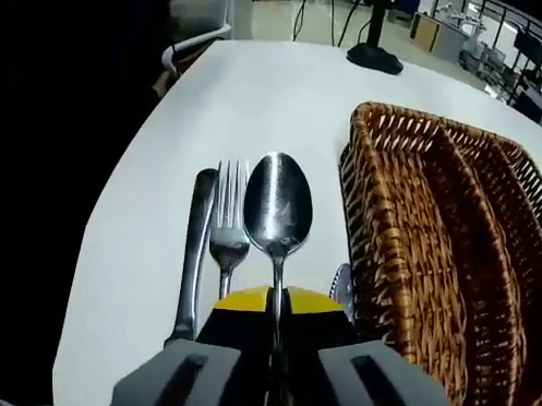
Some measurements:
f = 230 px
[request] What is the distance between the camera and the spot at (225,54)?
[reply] 32.4 cm
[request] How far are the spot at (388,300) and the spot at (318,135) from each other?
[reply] 15.7 cm
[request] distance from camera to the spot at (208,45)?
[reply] 61.2 cm
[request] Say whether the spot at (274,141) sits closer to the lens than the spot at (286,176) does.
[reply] No
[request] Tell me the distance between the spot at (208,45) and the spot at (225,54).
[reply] 41.4 cm
